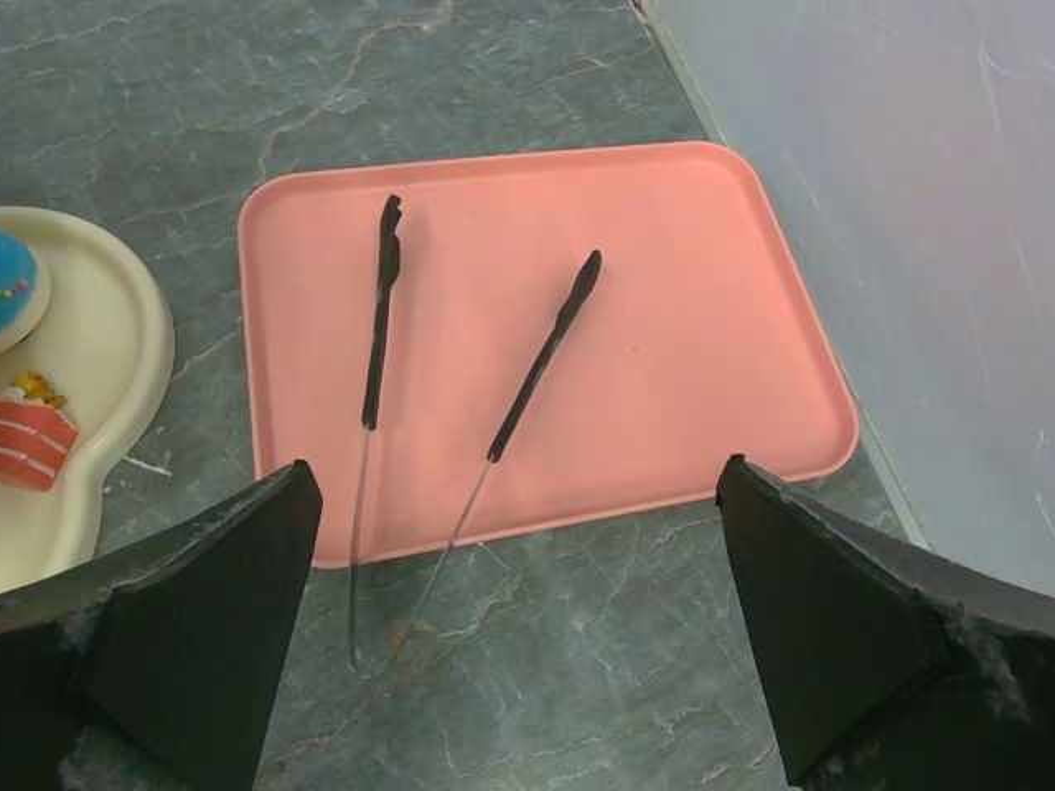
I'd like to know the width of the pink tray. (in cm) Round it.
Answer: ~31 cm.
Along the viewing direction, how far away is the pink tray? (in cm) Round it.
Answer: ~39 cm.
